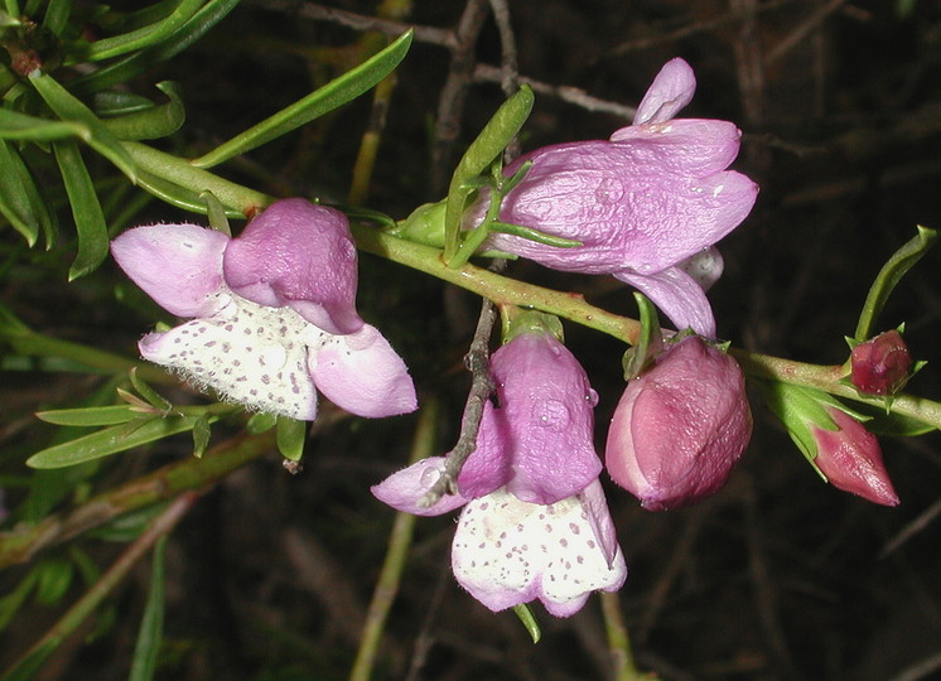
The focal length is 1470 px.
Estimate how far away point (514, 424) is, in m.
0.11
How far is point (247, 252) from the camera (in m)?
0.10
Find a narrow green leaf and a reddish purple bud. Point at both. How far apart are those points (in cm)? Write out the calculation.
Narrow green leaf: pixel (313, 104), depth ≈ 10.9 cm
Reddish purple bud: pixel (680, 426), depth ≈ 10.0 cm
Difference across the image ≈ 3.5 cm
Depth difference = 10.9 - 10.0 = 0.9 cm
Total distance = sqrt(difference across the image^2 + depth difference^2) = sqrt(3.5^2 + 0.9^2) = 3.6 cm
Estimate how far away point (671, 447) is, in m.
0.10
